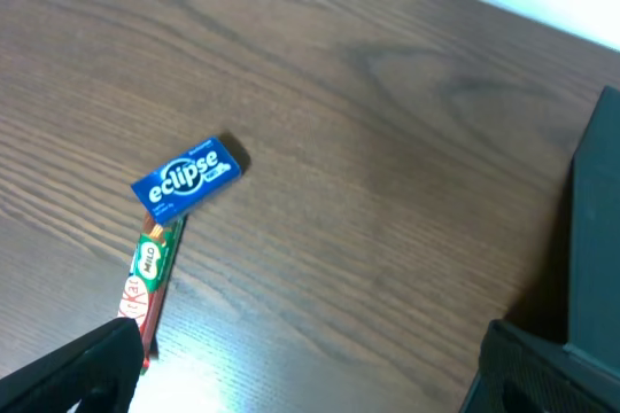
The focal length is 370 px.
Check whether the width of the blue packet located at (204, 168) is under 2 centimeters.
no
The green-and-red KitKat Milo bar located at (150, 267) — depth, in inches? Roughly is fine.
roughly 12 inches
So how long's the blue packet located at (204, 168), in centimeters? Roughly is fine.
roughly 8 centimeters
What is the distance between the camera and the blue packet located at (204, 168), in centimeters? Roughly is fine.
roughly 30 centimeters
